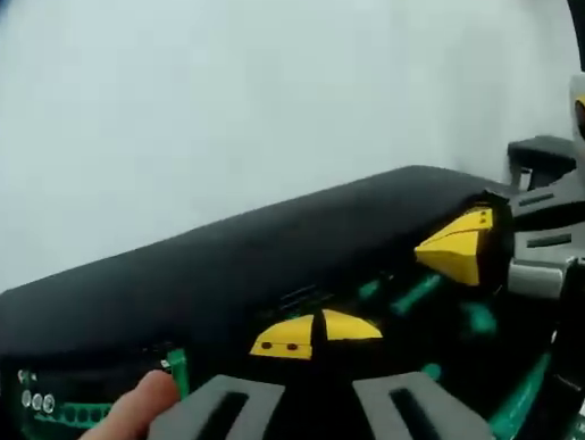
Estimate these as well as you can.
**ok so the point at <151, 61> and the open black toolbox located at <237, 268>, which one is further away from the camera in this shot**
The point at <151, 61>

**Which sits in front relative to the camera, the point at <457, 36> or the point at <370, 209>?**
The point at <370, 209>

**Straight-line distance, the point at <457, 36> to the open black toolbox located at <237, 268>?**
77.1 cm

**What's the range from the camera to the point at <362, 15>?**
32.2 cm

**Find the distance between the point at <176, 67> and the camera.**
26.6 cm

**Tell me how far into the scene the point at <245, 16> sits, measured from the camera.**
26.8 cm

